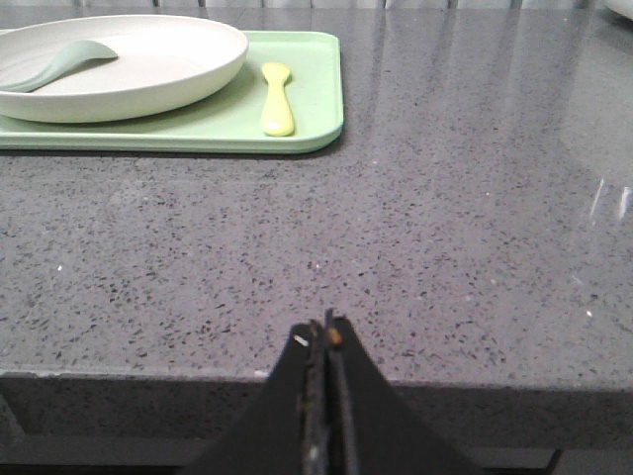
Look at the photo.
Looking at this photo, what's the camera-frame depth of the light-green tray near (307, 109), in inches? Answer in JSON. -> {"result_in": 14.6}
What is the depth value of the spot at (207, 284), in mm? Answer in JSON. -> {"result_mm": 210}
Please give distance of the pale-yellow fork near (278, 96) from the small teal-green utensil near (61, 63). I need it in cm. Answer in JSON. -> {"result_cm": 19.4}
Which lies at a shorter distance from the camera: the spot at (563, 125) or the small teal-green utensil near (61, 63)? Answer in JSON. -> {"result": "spot at (563, 125)"}
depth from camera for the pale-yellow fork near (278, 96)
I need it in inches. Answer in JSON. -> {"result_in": 14.7}
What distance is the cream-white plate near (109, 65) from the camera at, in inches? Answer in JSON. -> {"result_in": 17.5}
